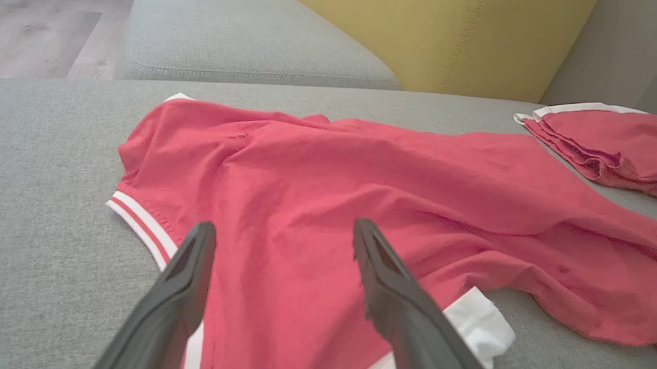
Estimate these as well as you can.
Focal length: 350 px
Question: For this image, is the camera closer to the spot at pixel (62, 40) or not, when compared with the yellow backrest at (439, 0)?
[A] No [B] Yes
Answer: [A] No

